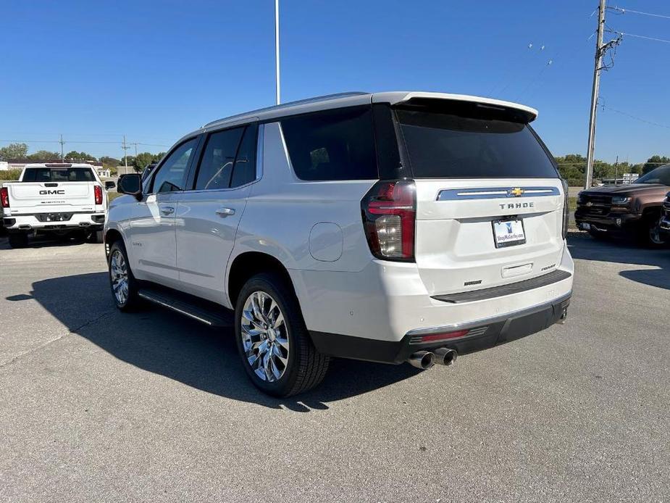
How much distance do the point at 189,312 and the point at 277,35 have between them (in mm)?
17146

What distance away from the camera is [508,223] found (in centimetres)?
325

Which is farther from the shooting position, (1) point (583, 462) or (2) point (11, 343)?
(2) point (11, 343)

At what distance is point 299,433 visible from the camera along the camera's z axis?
3152 millimetres

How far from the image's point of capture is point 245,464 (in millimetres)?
2826

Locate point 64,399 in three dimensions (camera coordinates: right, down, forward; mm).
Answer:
(-1905, 1044, 3648)

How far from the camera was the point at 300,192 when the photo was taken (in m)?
3.32

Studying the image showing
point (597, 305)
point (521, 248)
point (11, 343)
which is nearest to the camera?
point (521, 248)

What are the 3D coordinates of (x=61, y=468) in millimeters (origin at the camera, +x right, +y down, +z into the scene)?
(-1482, 1174, 2801)

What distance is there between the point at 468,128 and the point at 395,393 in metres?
1.89

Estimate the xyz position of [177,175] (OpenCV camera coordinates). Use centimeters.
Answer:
(-151, -73, 496)

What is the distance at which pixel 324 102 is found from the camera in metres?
3.41

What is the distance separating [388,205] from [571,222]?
1478 cm

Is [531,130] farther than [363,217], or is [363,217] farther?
[531,130]

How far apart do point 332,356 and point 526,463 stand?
1.24 m

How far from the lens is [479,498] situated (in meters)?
2.50

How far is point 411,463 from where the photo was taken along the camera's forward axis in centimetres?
281

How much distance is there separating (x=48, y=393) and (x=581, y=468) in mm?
3540

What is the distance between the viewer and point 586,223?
38.3 ft

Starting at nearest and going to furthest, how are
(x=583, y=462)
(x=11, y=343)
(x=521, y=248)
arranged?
(x=583, y=462) → (x=521, y=248) → (x=11, y=343)

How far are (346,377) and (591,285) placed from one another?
4.82 m

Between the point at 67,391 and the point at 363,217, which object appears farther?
the point at 67,391

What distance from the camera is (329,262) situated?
9.91 ft
